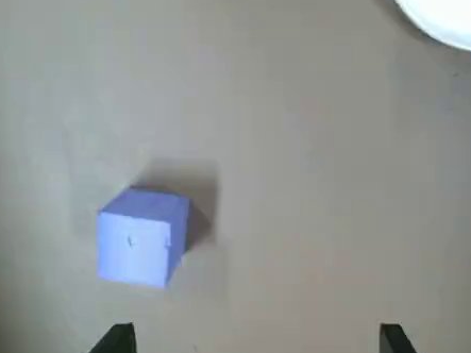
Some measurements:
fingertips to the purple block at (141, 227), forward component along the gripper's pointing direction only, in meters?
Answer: About 0.169m, forward only.
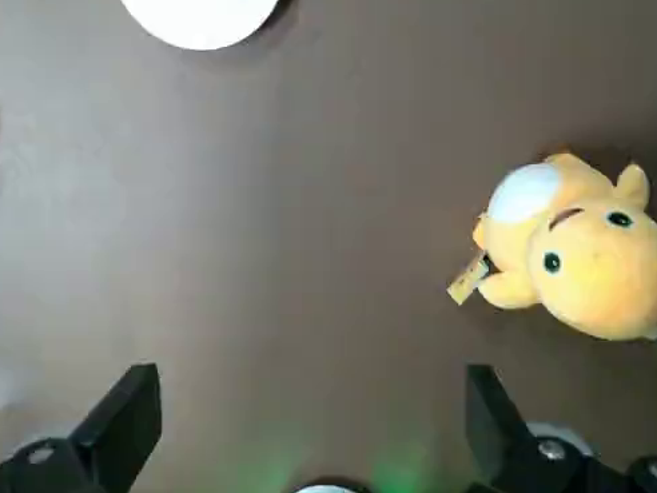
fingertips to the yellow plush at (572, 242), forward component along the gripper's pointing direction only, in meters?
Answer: About 0.247m, forward only.
